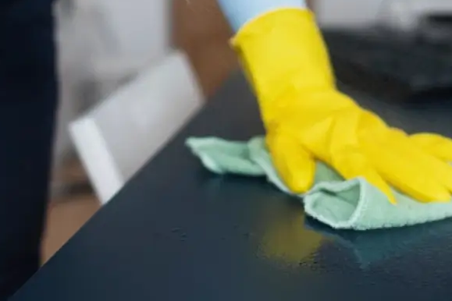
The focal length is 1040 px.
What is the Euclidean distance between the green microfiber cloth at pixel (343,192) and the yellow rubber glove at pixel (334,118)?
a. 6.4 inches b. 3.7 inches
b
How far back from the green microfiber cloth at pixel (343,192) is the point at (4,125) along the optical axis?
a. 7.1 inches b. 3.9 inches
a
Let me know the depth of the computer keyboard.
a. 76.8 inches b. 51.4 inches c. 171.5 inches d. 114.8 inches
b
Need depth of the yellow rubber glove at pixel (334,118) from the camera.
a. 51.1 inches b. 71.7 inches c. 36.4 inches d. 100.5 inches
c
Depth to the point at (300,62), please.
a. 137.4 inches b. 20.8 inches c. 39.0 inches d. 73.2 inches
c
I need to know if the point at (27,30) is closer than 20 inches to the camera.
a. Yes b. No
b
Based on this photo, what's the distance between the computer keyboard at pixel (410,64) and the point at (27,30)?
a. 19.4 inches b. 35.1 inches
a
